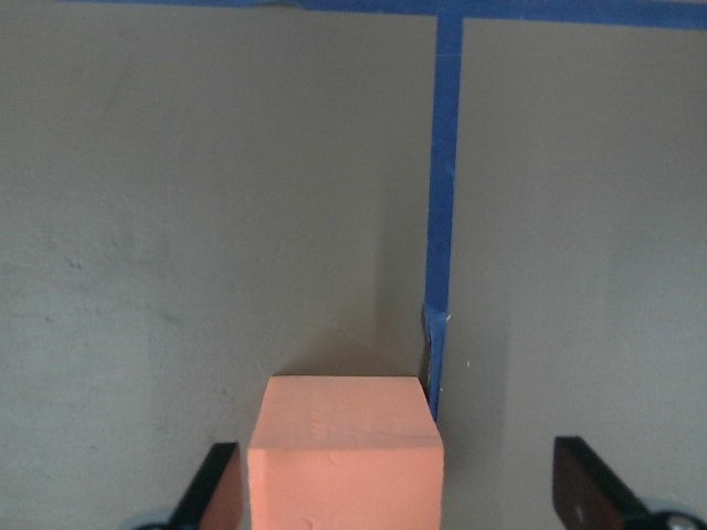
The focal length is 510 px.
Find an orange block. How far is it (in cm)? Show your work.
Location: (345, 456)
Edges: (248, 452), (443, 452)
Span in the image = 443 - 248 = 195 px
Actual span ~ 5.8 cm
Distance = focal length * actual span / span in the image = 510 * 5.8 / 195 = 15.2 cm
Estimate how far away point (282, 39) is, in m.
0.189
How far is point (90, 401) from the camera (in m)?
0.210
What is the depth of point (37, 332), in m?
0.205
